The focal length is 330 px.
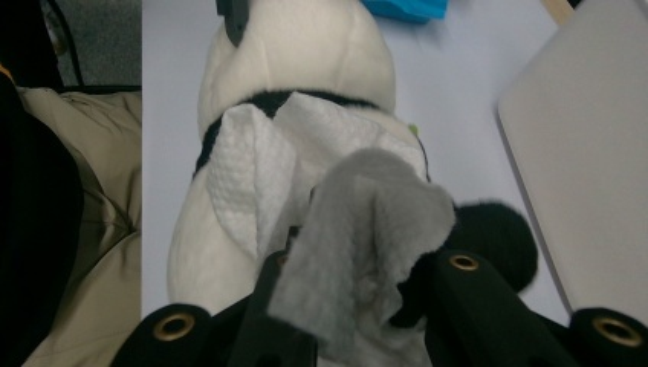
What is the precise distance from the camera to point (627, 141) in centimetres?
21.1

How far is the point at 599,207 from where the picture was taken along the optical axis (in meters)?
0.231

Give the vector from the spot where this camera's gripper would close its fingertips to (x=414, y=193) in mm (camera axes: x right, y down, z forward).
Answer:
(14, -4, -29)

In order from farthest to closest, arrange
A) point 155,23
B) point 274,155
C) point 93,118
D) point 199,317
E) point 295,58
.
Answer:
point 93,118 → point 155,23 → point 295,58 → point 274,155 → point 199,317

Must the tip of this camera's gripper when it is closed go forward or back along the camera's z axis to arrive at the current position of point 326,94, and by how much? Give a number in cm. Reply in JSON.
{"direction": "forward", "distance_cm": 4.6}

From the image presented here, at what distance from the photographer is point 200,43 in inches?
12.25

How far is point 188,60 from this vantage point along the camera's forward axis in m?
0.300

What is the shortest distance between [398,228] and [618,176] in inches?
8.87

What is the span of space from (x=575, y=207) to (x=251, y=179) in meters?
0.259

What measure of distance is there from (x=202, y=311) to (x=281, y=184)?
43mm

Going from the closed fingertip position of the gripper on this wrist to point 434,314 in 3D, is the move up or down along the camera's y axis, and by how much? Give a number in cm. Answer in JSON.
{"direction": "down", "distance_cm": 2.1}

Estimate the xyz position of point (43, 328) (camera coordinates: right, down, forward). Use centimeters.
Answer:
(-23.6, 12.2, 27.8)

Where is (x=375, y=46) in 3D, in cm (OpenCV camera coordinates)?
(2.6, -6.9, 16.7)

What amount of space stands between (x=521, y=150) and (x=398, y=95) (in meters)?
0.125

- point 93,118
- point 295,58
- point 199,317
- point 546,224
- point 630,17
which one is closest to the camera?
point 199,317

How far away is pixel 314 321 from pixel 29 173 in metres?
0.330

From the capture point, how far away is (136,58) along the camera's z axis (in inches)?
44.09

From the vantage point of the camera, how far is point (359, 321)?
79 mm

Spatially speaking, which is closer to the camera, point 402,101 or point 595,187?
point 595,187

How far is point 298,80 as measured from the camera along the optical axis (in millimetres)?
157

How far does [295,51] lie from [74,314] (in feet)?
1.015

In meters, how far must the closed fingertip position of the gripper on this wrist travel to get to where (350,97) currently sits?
0.069

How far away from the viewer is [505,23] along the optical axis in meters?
0.419

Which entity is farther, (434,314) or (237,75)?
(237,75)

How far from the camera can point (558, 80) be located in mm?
261

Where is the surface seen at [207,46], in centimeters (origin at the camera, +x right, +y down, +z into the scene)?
(-11.0, -12.8, 31.1)

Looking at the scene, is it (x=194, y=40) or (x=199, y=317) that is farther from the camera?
(x=194, y=40)
